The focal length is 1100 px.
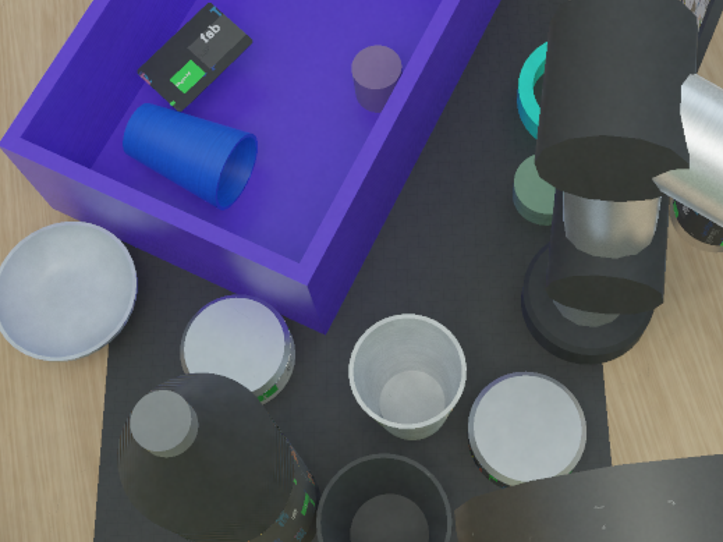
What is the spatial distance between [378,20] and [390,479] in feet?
1.33

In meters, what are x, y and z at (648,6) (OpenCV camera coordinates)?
(0.138, -0.127, 0.527)

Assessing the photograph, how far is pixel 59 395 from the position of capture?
2.850 feet

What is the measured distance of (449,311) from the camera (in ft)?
2.84

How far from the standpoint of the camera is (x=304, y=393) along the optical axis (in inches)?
33.54

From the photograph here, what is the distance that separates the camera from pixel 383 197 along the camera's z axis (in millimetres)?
856

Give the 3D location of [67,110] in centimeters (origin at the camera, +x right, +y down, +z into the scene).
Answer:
(-23.0, -12.5, 85.6)

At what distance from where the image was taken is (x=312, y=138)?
36.32 inches

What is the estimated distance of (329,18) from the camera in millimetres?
961

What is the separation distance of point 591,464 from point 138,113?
0.45 m

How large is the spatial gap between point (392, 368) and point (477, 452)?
0.09 metres

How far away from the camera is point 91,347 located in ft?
2.83

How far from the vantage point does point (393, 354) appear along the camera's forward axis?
2.665ft

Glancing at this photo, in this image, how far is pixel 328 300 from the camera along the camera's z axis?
2.712 ft

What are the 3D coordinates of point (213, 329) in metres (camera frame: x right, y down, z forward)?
(-0.113, 0.045, 0.838)

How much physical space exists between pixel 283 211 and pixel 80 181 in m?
0.18
